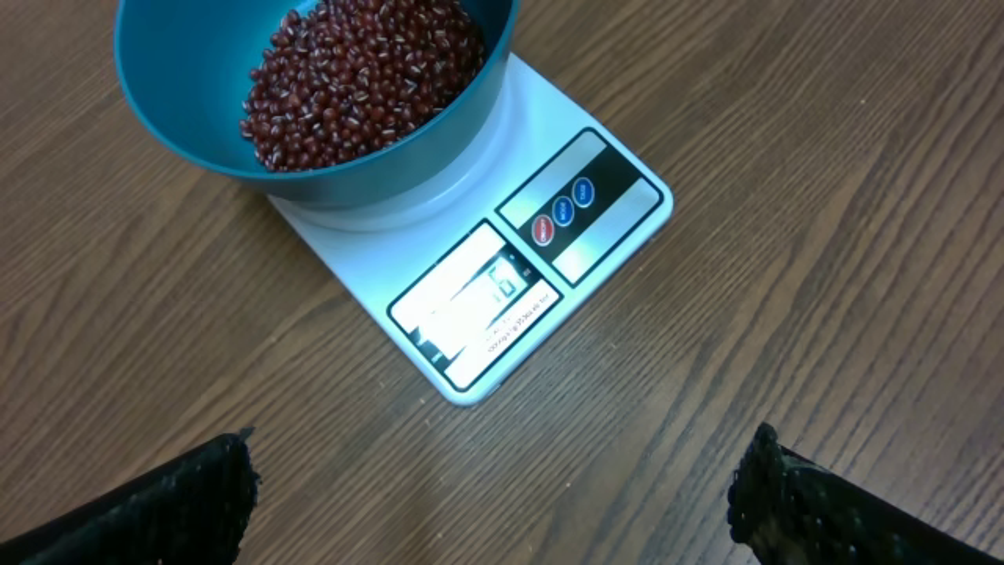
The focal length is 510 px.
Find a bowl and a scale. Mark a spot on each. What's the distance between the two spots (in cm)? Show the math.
Bowl: pixel (190, 41), depth ≈ 23.3 cm
Scale: pixel (472, 259), depth ≈ 25.0 cm
Offset across the image ≈ 16.4 cm
Depth offset = 25.0 − 23.3 = 1.7 cm
Straight-line distance = √(offset across the image² + depth offset²) = √(16.4² + 1.7²) = 16.5 cm
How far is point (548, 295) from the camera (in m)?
0.245
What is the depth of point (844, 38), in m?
0.290
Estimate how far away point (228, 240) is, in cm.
28.8
